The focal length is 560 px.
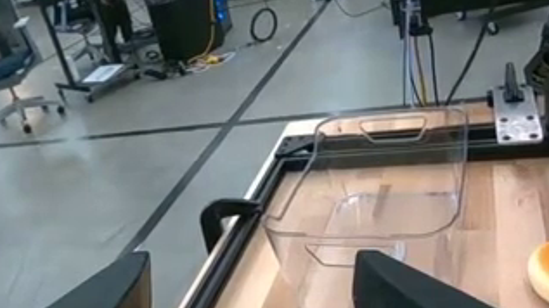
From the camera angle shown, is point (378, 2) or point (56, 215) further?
point (378, 2)

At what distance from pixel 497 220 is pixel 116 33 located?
453.0cm

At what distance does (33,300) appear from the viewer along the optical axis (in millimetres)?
2176

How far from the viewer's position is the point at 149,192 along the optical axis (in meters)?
2.839

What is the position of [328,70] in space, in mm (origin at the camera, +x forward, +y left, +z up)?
(3916, -349, 568)

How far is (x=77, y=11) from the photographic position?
14.991 feet

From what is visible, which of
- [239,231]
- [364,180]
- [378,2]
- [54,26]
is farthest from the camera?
[378,2]

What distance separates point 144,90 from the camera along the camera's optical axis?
4.391 m

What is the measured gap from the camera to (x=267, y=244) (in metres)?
0.677

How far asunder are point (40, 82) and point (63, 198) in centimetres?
240.3

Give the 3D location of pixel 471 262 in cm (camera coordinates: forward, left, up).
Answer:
(57.9, -19.3, -10.8)

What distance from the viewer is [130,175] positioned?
306.5 cm

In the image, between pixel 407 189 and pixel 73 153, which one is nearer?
pixel 407 189

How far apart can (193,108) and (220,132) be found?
567mm

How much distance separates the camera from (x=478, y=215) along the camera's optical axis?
644 millimetres

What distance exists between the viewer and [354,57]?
4015 mm

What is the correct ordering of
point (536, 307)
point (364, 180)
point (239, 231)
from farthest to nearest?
point (364, 180), point (239, 231), point (536, 307)

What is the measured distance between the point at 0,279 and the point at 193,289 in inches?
84.63

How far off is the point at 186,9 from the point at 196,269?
9.917 ft

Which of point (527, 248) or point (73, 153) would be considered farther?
point (73, 153)

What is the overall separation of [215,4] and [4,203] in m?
2.650

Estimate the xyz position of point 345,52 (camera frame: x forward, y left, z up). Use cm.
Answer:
(416.8, -49.4, 72.7)

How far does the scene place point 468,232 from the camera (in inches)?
24.49
